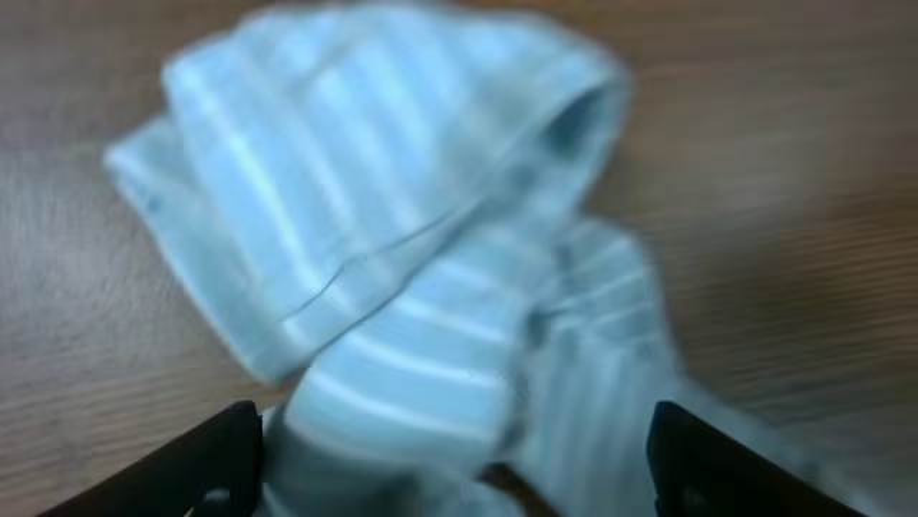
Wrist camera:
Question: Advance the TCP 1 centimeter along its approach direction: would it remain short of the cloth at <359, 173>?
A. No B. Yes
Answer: B

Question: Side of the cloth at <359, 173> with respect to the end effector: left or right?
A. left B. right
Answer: A

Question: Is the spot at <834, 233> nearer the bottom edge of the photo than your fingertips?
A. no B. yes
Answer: A

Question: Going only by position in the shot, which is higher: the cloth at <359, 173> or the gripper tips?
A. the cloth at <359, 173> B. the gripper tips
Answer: A

